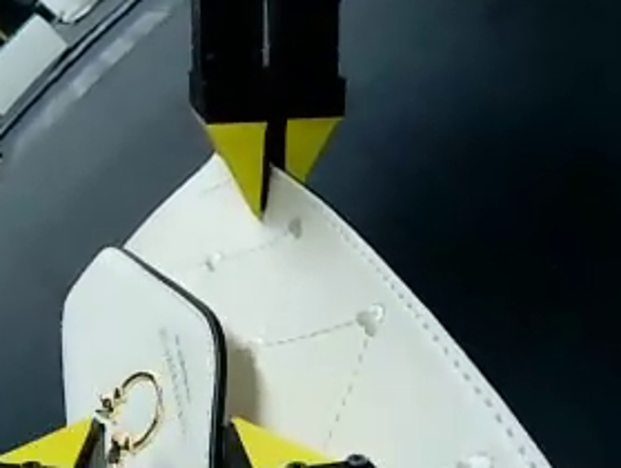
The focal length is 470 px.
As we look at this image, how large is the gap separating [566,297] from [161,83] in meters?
0.472

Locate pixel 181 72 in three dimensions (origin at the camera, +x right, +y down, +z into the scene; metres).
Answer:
(-0.132, -0.178, 0.480)

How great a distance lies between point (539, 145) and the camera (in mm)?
193

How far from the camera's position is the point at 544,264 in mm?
162

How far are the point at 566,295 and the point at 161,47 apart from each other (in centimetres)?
60.1

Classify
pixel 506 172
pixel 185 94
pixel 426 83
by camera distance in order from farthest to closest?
pixel 185 94
pixel 426 83
pixel 506 172

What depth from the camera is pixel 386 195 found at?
0.732 ft

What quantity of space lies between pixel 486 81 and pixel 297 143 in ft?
0.425

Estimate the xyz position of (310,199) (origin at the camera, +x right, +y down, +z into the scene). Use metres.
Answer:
(0.000, -0.011, 0.156)

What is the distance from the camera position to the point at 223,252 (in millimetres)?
174

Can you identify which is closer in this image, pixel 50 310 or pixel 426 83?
pixel 426 83

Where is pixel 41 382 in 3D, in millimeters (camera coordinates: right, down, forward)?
(-176, 101, 267)

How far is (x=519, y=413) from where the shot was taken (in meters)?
0.135

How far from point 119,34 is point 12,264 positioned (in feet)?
2.174

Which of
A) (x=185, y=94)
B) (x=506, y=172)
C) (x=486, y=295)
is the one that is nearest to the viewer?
(x=486, y=295)

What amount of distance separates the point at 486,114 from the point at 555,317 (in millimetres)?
111

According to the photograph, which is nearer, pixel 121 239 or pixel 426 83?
pixel 426 83

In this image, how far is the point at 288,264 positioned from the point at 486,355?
77 millimetres

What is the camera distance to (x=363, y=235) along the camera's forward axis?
0.709 feet

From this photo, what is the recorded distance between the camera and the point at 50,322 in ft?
1.016

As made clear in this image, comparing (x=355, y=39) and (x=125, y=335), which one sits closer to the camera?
(x=125, y=335)

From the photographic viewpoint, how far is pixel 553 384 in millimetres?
135

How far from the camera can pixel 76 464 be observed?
0.272ft
